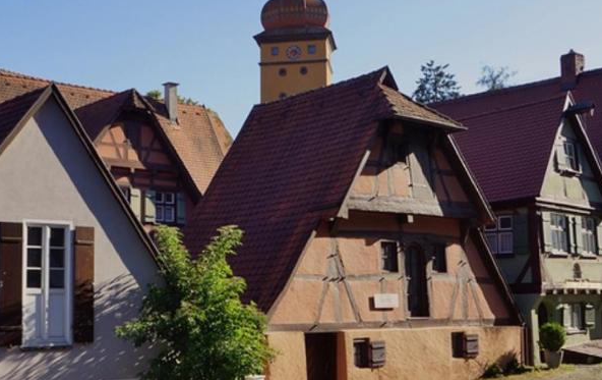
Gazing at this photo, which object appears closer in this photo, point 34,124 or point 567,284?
point 34,124

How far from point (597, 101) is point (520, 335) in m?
12.3

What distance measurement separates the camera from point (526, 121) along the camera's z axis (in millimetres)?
30172

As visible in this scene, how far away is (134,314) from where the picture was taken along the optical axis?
1528 cm

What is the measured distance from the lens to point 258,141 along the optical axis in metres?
25.7

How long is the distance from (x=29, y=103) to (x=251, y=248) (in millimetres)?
8119

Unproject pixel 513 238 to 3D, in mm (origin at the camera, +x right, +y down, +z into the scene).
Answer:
(6158, 1429, 28271)

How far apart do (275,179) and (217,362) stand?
8.96 metres

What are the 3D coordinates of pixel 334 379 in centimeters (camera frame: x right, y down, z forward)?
(71, 409, 2064)

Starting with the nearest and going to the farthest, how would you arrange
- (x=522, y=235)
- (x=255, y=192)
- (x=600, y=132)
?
(x=255, y=192), (x=522, y=235), (x=600, y=132)

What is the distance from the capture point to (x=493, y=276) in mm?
25195

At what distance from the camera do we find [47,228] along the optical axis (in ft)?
47.4

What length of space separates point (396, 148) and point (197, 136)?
16.4 meters

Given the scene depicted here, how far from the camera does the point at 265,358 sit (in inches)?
628

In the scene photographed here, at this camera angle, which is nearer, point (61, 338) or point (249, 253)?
point (61, 338)

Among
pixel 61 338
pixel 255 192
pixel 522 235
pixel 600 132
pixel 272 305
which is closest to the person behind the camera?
pixel 61 338

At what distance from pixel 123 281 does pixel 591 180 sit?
19.4m

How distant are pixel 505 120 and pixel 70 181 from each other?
1904 cm

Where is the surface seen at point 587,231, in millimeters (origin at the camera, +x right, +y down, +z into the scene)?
(8847, 1302, 30230)

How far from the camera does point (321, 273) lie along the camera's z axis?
68.4ft

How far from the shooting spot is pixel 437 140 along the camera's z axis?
24.3 m

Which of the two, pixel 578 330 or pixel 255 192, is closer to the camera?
pixel 255 192

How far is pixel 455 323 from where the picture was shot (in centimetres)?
2377
